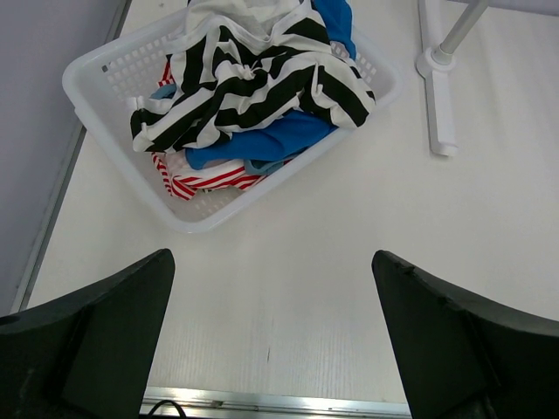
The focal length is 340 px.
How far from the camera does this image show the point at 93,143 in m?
0.469

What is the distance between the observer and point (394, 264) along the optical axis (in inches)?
4.92

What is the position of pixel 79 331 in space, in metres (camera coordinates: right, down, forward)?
(-0.046, 0.027, 0.077)

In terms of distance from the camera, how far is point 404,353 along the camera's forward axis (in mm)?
114

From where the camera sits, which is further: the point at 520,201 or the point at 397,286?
the point at 520,201

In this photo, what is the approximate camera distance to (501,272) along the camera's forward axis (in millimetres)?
458

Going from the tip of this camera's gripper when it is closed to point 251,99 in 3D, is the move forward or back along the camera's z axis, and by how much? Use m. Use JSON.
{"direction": "forward", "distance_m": 0.195}

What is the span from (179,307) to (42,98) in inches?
12.93

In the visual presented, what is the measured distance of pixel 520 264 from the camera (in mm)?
465

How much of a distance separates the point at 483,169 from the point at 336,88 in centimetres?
30.5

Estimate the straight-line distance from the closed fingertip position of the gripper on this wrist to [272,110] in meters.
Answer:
0.222

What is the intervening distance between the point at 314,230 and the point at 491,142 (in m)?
0.331

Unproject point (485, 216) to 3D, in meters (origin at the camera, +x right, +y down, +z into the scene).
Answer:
(0.294, 0.006, 0.487)

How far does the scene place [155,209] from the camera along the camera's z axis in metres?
0.332

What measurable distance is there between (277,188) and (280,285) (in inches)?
5.17

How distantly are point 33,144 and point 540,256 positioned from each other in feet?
2.298

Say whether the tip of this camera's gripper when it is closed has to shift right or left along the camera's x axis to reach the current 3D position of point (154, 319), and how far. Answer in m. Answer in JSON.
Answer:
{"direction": "left", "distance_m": 0.044}

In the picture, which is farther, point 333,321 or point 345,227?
point 345,227

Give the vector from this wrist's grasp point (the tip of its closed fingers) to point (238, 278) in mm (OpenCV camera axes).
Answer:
(-50, 61, 272)

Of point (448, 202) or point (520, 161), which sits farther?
point (520, 161)

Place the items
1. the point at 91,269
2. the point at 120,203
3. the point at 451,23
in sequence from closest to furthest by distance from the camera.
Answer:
the point at 91,269, the point at 120,203, the point at 451,23

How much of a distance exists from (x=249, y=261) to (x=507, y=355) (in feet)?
1.235

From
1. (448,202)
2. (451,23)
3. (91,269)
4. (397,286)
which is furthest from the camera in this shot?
(451,23)

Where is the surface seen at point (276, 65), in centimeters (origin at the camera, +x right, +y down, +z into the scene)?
(-0.4, -14.8, 34.2)

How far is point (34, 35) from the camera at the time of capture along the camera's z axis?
0.418 meters

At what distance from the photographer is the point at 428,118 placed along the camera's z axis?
53.9 cm

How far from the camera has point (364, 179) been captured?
0.489m
